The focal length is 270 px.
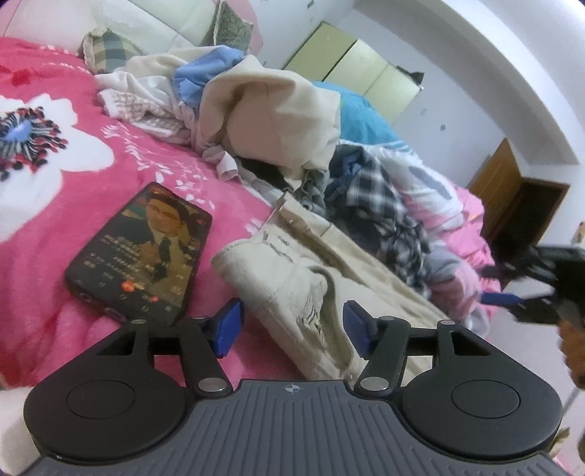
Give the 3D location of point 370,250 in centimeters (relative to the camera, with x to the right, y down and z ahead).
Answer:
(17.5, 2.2, 60.5)

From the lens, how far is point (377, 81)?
76.54 inches

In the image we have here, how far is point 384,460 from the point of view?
38 millimetres

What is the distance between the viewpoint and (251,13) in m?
1.000

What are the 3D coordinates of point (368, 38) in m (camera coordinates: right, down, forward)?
(0.755, -2.026, 2.130)

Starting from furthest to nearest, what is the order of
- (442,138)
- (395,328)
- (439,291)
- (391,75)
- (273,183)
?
1. (442,138)
2. (391,75)
3. (439,291)
4. (273,183)
5. (395,328)

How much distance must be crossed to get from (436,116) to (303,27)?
5.121 feet

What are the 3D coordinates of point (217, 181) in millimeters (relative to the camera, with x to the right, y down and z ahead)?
(-117, -92, 406)

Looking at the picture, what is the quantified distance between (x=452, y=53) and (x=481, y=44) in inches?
25.18

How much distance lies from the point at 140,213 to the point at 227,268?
90 mm

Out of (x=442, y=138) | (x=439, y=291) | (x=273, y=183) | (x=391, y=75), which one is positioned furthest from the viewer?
(x=442, y=138)

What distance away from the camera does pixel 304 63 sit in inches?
77.77

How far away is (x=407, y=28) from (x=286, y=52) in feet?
4.657

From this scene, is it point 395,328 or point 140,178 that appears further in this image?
point 140,178

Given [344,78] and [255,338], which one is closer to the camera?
[255,338]

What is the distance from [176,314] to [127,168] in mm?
183

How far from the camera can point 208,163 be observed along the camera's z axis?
1.491 ft

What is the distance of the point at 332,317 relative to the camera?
0.593 feet

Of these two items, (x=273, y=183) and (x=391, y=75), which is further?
(x=391, y=75)

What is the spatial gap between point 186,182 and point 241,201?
0.331ft

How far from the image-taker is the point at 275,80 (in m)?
0.384

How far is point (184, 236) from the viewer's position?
208 mm

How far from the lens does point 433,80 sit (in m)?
2.171
